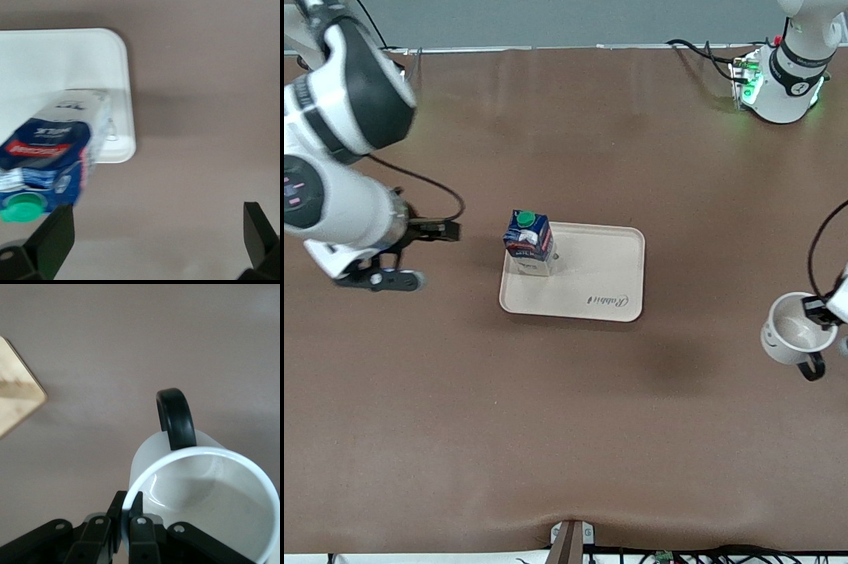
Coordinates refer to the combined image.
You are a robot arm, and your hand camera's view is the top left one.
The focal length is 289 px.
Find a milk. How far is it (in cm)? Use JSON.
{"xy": [41, 162], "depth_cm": 25.5}
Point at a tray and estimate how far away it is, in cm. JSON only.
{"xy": [27, 71], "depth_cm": 41.2}
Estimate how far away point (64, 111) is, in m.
0.34
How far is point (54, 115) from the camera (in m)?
0.33
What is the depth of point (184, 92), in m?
0.43
